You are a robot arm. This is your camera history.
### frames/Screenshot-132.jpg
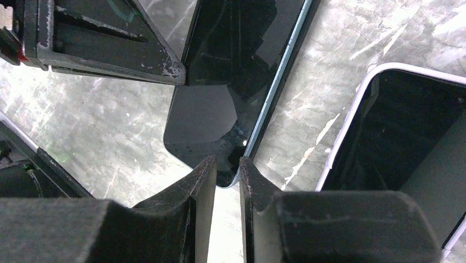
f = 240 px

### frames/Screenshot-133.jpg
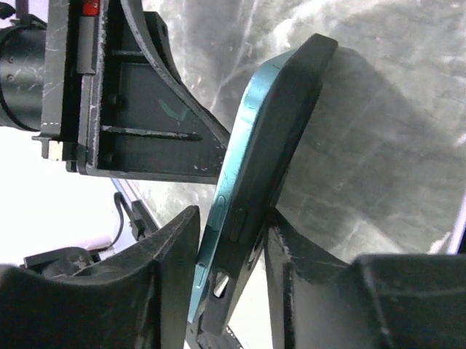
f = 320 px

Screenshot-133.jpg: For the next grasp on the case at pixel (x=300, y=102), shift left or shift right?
The case at pixel (x=300, y=102)? right.

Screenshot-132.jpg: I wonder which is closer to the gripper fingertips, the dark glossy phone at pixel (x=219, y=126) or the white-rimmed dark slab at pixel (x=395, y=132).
Go with the dark glossy phone.

